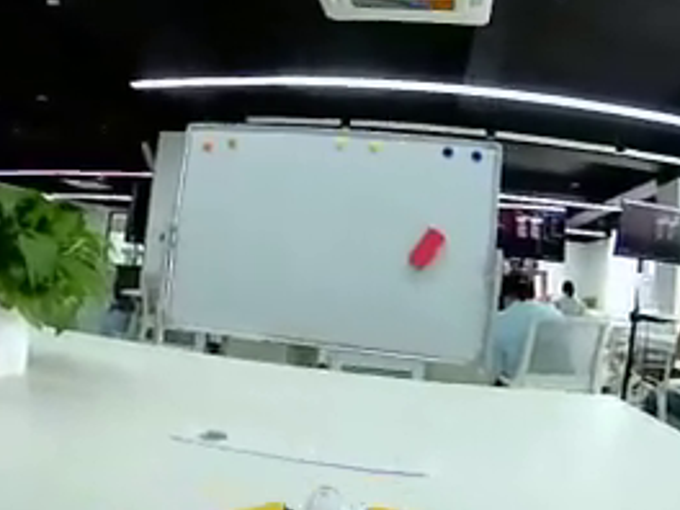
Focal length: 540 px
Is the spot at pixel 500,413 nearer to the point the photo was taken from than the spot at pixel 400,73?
Yes
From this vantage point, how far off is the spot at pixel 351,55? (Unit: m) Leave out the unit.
3.88
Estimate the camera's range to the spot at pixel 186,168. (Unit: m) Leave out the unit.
1.52
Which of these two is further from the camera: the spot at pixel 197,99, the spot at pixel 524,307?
spot at pixel 197,99
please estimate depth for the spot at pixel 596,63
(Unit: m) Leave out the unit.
3.53
